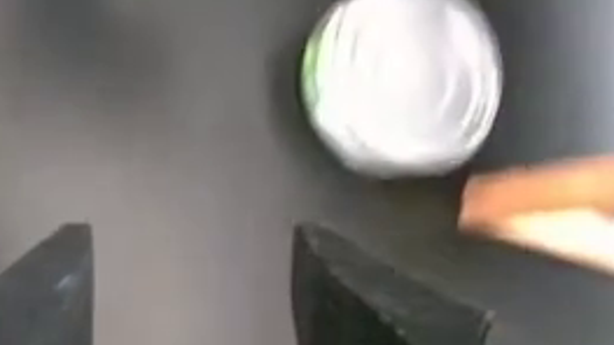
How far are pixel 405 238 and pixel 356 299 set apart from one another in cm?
28.0

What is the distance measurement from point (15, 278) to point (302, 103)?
280 millimetres

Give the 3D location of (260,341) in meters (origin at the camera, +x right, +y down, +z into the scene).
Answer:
(-0.021, 0.072, 0.331)

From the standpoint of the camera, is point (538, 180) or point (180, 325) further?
point (538, 180)

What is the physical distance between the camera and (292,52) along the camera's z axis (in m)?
0.357

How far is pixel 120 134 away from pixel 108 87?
0.067ft

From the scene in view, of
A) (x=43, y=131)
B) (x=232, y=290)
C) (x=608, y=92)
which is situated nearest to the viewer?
(x=43, y=131)

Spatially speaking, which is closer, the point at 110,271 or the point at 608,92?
the point at 110,271

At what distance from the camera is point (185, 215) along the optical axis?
32.1cm

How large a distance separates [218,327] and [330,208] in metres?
0.076

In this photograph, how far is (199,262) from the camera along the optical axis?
0.321 meters

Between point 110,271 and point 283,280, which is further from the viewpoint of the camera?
point 283,280

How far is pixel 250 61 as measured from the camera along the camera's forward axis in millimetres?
345

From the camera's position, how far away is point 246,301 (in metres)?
0.329

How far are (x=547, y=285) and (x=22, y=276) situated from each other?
36.1 cm

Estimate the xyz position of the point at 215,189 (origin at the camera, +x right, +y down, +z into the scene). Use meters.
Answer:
(-0.040, 0.008, 0.329)

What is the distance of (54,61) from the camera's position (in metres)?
0.300

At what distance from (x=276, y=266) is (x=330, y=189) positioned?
45mm

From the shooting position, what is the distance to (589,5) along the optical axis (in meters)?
0.452

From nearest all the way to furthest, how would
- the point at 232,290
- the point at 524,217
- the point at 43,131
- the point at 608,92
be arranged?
the point at 43,131 < the point at 232,290 < the point at 524,217 < the point at 608,92

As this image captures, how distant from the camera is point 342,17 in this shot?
0.337 m

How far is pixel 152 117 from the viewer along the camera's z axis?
0.319 metres

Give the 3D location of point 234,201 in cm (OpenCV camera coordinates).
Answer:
(-3.2, 1.3, 33.3)
